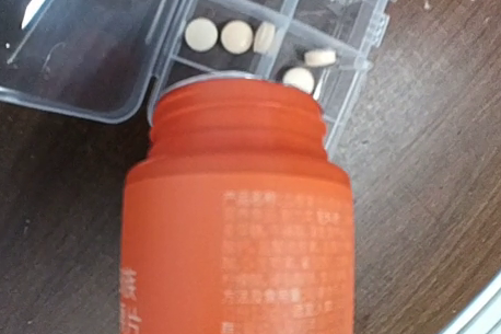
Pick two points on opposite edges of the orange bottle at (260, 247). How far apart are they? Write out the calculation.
Physical size ≈ 4.3 cm
Endpoints: (123, 247), (352, 247)
Size in the image = 352 - 123 = 229 px
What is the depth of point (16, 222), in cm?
13.9
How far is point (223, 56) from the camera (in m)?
0.126
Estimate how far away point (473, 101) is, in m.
0.145
